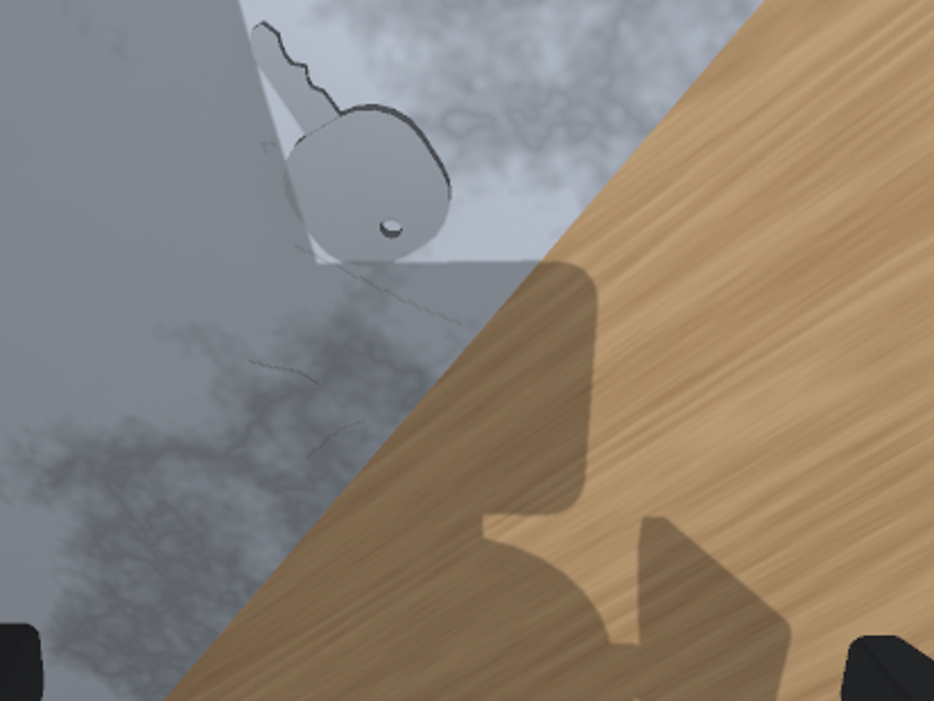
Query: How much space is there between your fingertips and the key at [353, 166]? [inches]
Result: 4.6 in
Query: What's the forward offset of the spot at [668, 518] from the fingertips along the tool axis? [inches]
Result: 4.9 in
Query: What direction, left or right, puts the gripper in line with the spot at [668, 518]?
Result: Right
